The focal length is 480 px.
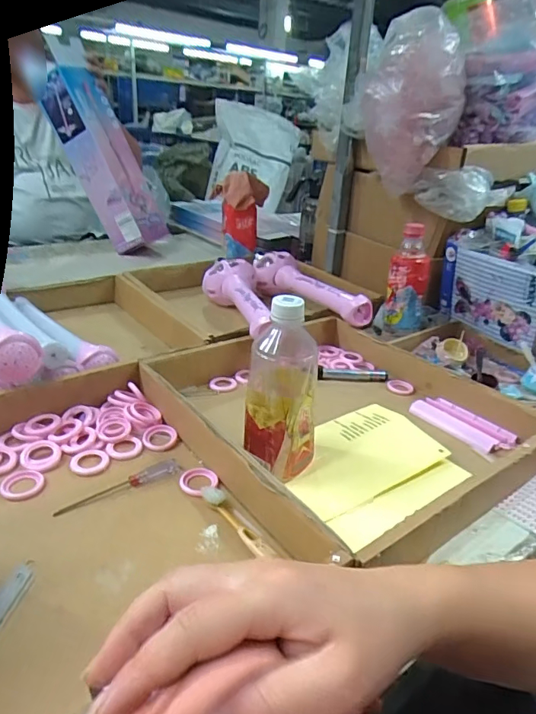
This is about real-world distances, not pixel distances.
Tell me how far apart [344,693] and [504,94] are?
0.859 meters

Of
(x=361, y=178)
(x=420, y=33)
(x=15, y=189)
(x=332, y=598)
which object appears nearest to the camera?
(x=332, y=598)

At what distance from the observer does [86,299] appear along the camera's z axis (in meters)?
0.866

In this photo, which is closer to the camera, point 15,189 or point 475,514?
point 475,514

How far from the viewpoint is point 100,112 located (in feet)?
3.622

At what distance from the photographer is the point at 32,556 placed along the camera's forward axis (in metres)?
0.389

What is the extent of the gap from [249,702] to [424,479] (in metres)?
0.373

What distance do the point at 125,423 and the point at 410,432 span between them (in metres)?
0.328

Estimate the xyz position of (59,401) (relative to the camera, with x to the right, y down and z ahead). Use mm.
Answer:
(-239, 51, 550)

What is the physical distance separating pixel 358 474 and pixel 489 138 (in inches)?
24.55

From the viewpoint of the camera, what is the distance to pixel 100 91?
3.587 ft

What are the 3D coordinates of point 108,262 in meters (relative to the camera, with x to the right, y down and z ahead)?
(-0.389, -0.230, 1.172)

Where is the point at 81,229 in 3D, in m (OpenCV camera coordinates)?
(-0.527, -0.361, 1.359)

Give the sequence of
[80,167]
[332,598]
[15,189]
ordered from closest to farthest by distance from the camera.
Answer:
[332,598]
[80,167]
[15,189]

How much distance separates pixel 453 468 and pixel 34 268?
96.2 cm

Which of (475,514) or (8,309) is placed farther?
(8,309)

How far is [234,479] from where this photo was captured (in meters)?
0.456

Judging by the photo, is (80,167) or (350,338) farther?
(80,167)

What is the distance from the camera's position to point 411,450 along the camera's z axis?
1.758ft

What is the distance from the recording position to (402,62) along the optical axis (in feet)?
2.308

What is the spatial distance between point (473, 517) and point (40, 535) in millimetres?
390

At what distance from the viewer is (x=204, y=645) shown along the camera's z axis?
0.181 metres

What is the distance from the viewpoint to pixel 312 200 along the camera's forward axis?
1080 mm
